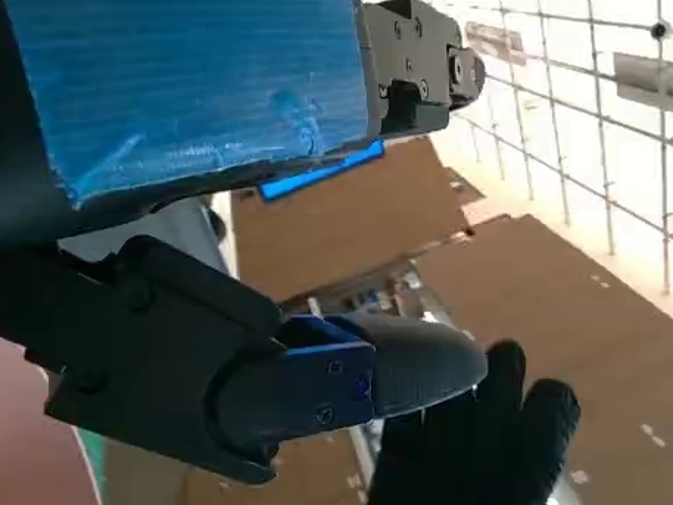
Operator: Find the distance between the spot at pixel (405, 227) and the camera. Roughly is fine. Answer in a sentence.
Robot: The spot at pixel (405, 227) appears at a camera distance of 4.2 meters.
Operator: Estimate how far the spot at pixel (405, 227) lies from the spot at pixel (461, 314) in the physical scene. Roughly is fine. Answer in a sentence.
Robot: The spot at pixel (461, 314) and the spot at pixel (405, 227) sit about 1.0 meters from each other.
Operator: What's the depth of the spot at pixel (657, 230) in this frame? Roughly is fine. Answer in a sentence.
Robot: The depth of the spot at pixel (657, 230) is 3.6 meters.
